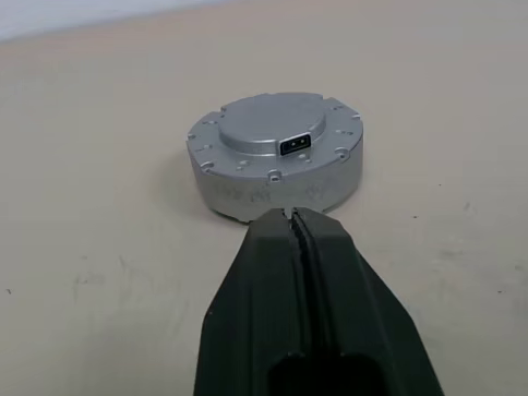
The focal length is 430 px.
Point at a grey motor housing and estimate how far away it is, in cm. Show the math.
Position in the image: (273, 151)
Edges: (192, 166), (361, 143)
Apparent size = √((361 − 192)² + (166 − 143)²) = 171 px
Real size ≈ 8.0 cm
Distance from the camera = focal length × real size ÷ apparent size = 430 × 8.0 ÷ 171 = 20.1 cm
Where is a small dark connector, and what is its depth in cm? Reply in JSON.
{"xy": [302, 141], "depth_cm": 19.5}
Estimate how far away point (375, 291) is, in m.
0.069
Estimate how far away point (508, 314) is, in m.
0.141
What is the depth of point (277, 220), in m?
0.083
